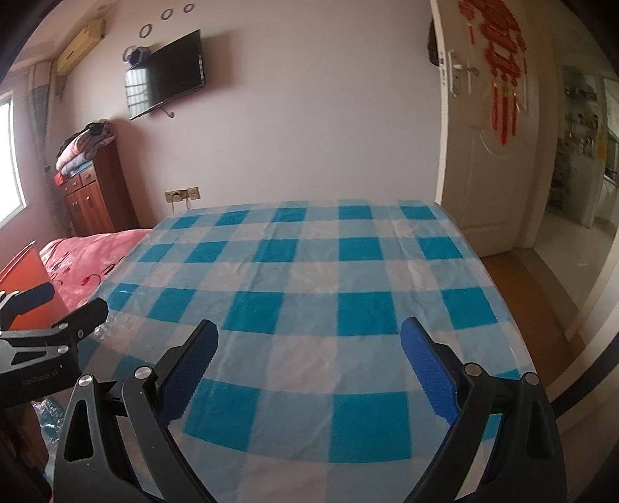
### How much distance separates the camera from the surface at x=145, y=356? Round it.
19 centimeters or so.

### For this image, determine the depth of the surface at x=227, y=88. Round it.
The depth is 112 centimeters.

### The surface at x=130, y=190 or the surface at x=317, y=409, farther from camera?
The more distant is the surface at x=130, y=190.

